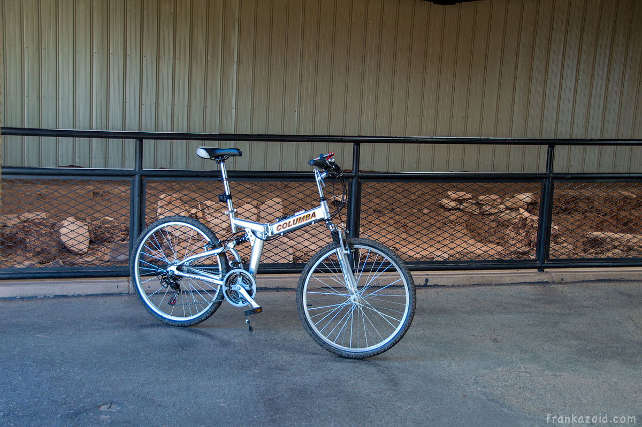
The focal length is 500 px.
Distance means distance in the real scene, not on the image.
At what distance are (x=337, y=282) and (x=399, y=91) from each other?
234 inches

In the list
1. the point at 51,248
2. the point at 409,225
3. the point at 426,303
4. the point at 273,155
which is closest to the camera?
the point at 426,303

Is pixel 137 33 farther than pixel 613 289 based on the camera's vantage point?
Yes

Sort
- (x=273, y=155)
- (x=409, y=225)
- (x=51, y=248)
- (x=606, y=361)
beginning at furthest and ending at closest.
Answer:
(x=273, y=155)
(x=409, y=225)
(x=51, y=248)
(x=606, y=361)

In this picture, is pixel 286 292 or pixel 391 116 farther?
pixel 391 116

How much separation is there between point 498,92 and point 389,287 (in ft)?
21.0

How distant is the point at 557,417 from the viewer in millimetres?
2057

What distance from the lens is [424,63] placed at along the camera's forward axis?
8656 mm

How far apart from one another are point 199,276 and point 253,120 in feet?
18.7

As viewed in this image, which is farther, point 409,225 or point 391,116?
point 391,116

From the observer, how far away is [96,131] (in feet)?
11.0

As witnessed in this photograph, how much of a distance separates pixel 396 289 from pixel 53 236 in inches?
145

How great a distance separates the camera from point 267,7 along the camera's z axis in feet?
26.3

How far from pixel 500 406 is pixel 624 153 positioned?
904cm

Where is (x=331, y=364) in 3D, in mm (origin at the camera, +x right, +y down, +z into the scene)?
(53, 766, 2531)

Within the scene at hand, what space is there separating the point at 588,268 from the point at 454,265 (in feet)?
3.86

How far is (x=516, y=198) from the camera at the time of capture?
7.79m

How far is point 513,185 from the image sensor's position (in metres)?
9.14

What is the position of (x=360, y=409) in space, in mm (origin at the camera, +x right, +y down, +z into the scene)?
(167, 821, 2084)

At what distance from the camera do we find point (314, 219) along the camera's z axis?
2.72 m

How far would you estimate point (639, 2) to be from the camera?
8945mm

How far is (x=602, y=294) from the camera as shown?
3717 mm

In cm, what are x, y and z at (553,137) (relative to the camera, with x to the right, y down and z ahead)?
(429, -141, 919)
